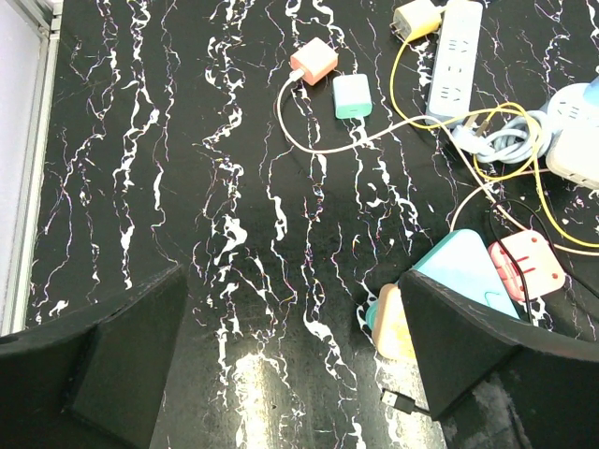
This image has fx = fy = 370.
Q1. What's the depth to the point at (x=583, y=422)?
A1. 0.060 m

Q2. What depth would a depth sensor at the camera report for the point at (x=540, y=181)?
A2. 0.391 m

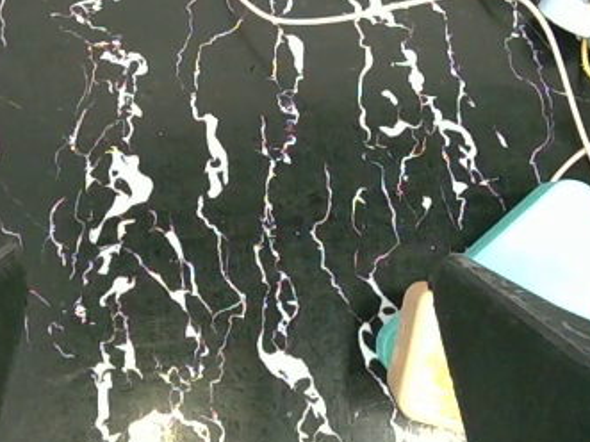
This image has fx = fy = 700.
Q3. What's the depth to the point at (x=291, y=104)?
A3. 0.419 m

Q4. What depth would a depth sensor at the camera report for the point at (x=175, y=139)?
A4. 0.414 m

